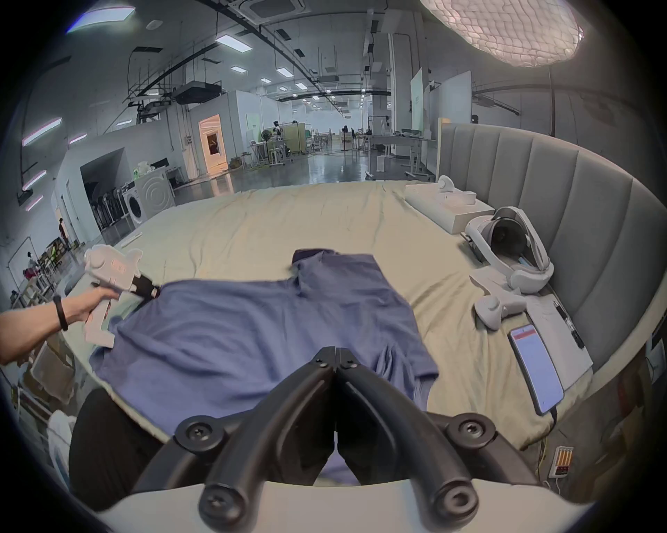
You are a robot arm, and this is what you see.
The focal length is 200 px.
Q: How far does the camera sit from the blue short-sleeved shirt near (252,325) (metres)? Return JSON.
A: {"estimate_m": 0.295}
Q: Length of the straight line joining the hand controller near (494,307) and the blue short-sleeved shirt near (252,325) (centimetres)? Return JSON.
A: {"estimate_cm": 40.6}
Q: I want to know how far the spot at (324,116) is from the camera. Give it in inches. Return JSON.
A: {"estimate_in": 212.5}
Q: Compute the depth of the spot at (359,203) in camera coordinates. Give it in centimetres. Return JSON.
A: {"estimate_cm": 71.6}
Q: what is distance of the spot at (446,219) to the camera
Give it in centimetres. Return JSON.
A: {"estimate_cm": 51.3}
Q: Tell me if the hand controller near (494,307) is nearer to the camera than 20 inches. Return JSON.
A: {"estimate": true}
